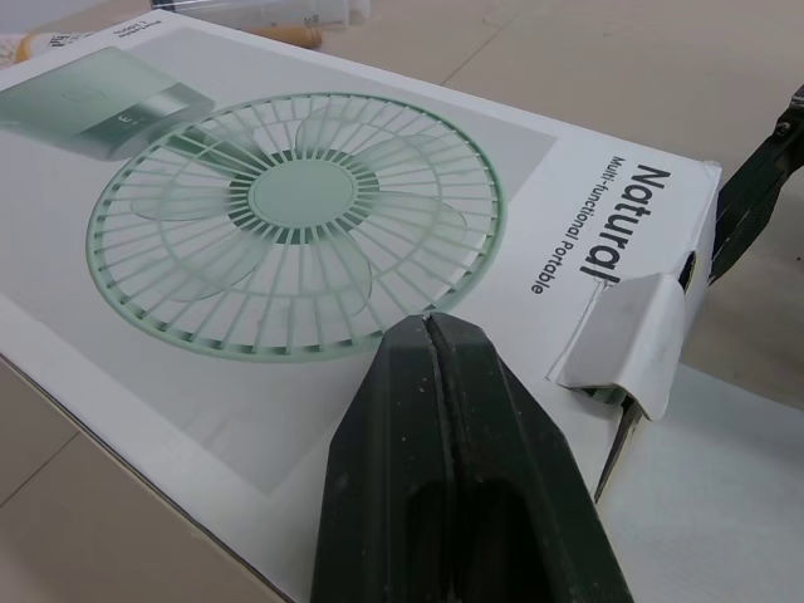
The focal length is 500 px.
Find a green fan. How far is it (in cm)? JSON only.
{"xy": [283, 226], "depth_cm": 12.9}
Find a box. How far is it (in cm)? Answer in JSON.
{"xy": [233, 204], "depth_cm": 13.7}
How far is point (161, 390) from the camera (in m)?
0.098
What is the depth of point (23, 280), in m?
0.120
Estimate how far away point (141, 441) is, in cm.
9.3
